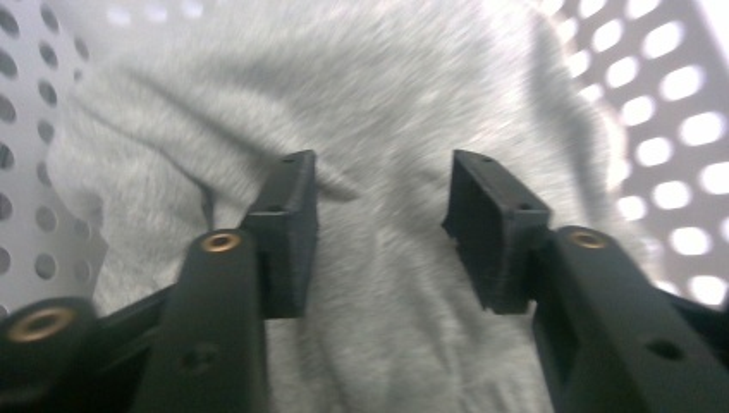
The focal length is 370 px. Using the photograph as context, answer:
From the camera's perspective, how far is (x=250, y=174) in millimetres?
112

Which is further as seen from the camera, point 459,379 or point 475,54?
point 475,54

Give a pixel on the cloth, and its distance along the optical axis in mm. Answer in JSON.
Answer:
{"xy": [387, 129], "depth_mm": 118}

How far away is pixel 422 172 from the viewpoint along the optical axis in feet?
0.385

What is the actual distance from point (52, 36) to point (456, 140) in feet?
0.485

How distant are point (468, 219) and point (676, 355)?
0.048 meters

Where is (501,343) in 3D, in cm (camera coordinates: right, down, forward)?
(3.4, 3.4, 9.3)

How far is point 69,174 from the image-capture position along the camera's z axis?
104 mm

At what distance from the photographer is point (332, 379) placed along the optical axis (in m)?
0.102

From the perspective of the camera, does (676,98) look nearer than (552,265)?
No

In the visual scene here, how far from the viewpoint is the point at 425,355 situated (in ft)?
0.332

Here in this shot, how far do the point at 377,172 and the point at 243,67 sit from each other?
0.162ft

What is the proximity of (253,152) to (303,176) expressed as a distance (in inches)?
1.09

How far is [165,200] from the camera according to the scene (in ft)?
0.341

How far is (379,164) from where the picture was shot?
0.388ft

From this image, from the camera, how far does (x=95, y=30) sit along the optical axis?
15.3 centimetres

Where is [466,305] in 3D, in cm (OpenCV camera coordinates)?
(2.7, 2.6, 10.0)

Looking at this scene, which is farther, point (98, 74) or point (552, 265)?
point (98, 74)
